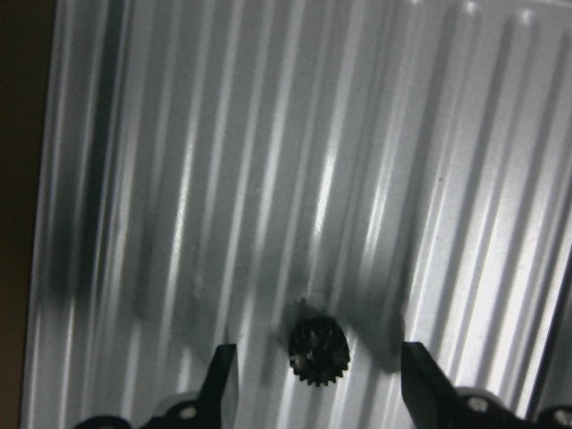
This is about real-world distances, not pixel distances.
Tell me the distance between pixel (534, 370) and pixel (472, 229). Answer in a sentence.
It comes to 6.2 centimetres.
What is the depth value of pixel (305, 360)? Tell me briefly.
Somewhere near 14.7 centimetres.
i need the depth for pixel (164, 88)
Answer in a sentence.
I'd estimate 14.6 centimetres.
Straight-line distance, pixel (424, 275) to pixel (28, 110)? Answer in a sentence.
That's roughly 15.6 centimetres.
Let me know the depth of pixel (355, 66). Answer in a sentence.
It's 14.4 centimetres away.
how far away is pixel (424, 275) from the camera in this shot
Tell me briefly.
Roughly 15.4 centimetres.
